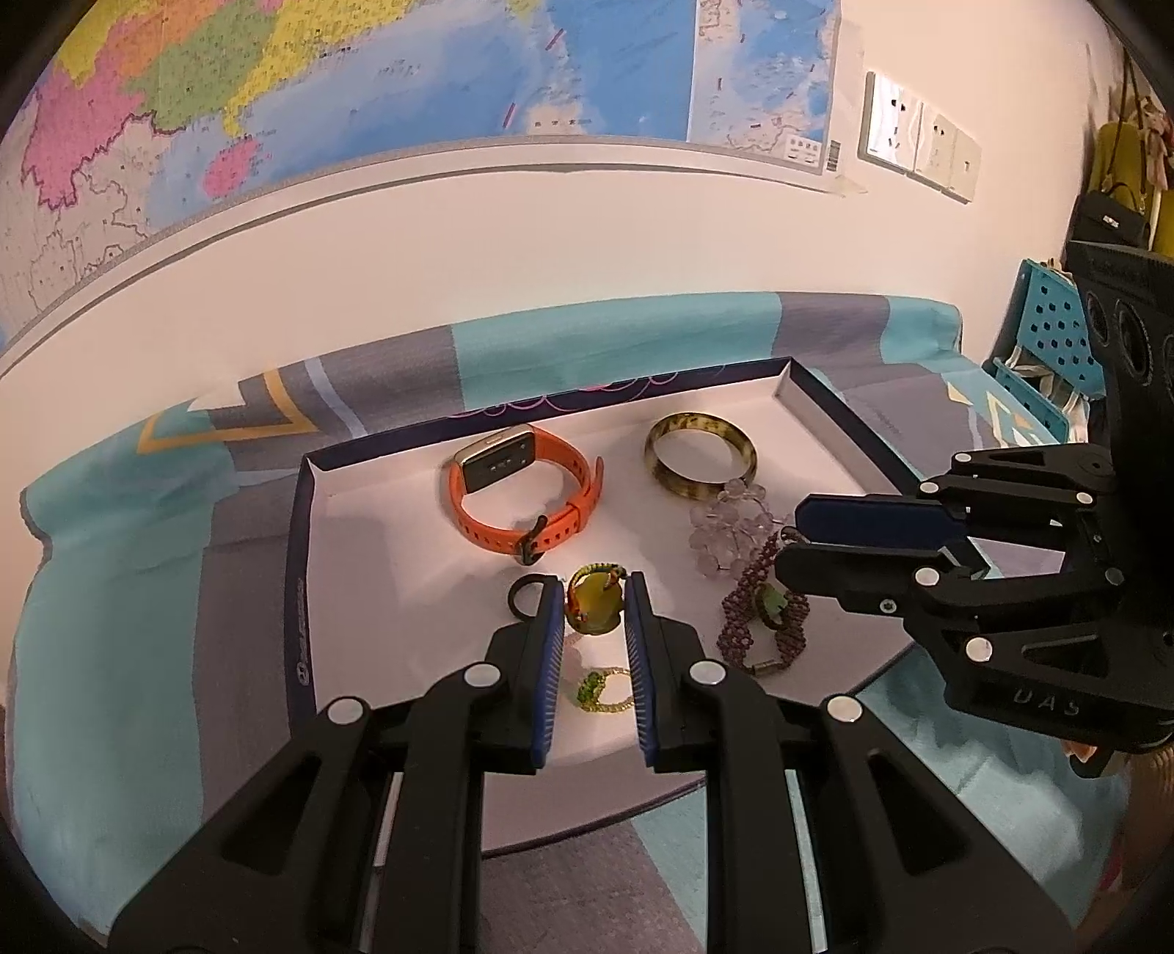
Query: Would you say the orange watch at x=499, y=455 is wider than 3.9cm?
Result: Yes
